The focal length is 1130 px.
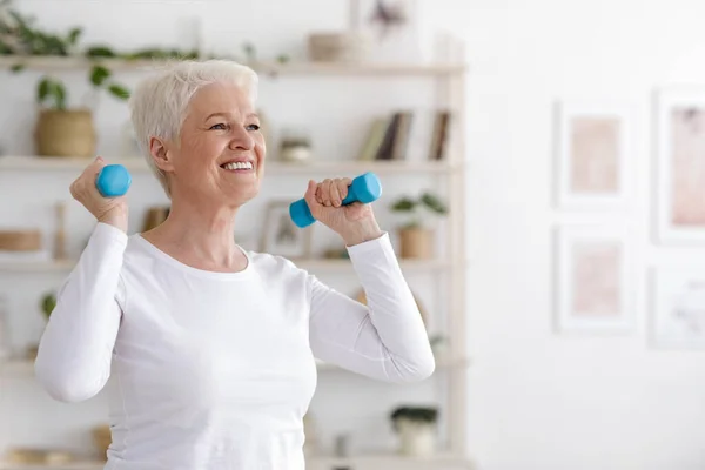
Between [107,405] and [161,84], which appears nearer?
[161,84]

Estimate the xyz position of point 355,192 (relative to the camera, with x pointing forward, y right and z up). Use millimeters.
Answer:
(1834, 5, 70)

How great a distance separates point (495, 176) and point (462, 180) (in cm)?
17

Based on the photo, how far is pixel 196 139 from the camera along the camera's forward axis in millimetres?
1786

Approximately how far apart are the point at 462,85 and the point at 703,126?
107cm

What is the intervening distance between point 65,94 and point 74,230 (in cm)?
56

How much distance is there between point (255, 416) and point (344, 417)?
3136mm

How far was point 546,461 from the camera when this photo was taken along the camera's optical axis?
484cm

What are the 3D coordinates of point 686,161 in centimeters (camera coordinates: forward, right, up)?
(487, 144, 32)

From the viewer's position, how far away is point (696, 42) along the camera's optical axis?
4.89 m

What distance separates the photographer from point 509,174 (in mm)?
4820

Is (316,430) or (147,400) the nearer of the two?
(147,400)

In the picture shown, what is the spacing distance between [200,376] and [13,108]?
3.34m

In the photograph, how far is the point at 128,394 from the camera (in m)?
1.66

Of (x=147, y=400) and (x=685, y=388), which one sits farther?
(x=685, y=388)

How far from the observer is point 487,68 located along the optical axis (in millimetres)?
4820

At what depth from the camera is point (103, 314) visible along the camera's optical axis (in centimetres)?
154

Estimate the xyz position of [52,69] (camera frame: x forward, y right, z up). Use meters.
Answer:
(4.64, -1.23, 0.68)

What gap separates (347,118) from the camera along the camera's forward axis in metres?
4.77

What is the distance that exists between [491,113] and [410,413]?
1.31 m

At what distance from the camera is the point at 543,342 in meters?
4.83
